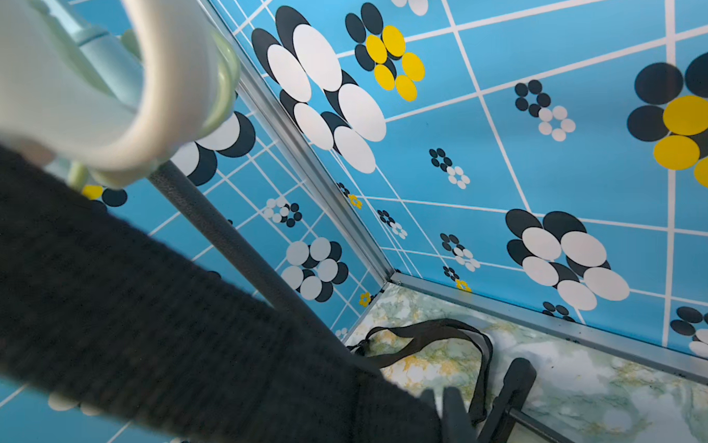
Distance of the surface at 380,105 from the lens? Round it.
That's 0.48m.
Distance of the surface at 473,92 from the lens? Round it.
That's 0.36m.
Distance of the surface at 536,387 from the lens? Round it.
That's 0.43m.
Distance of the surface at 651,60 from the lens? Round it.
That's 0.22m.
